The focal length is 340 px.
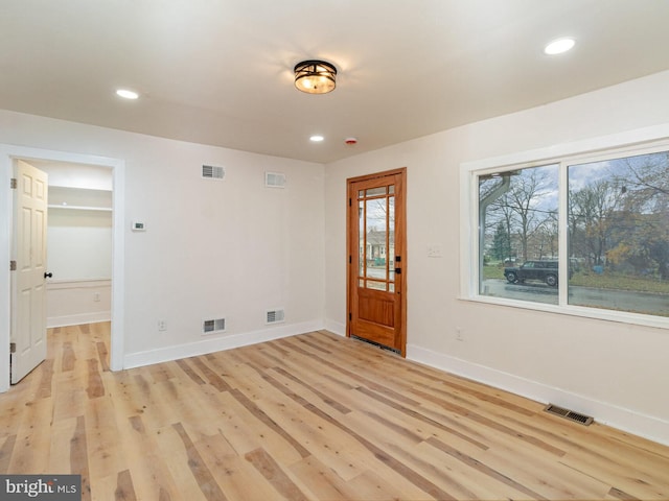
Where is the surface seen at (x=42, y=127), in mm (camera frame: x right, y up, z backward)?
(-2850, 1198, -3311)

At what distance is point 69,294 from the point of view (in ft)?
18.2

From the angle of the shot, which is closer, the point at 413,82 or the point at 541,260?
the point at 413,82

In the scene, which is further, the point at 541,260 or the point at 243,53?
the point at 541,260

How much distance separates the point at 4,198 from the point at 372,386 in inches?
154

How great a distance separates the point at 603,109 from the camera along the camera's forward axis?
264 centimetres

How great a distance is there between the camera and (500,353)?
326 cm

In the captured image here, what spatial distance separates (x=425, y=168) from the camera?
389 cm

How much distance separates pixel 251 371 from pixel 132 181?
2494mm

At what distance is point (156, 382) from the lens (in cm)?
338

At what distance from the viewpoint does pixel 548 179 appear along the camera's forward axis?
305 cm

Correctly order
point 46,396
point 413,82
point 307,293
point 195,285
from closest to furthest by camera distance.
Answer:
point 413,82 < point 46,396 < point 195,285 < point 307,293

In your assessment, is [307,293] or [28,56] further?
[307,293]

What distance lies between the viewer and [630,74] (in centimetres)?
242

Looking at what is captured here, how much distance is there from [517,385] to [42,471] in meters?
3.61

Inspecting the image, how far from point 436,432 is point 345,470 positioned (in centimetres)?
79

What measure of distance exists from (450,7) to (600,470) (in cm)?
282

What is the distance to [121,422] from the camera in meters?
2.63

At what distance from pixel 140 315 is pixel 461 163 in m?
3.91

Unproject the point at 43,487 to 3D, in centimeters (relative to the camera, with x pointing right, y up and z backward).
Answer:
(-166, -135, -193)

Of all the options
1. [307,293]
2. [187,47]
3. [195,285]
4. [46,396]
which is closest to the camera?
[187,47]

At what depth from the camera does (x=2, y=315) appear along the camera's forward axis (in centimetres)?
318

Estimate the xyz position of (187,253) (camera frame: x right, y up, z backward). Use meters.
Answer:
(-1.80, -0.03, -4.16)
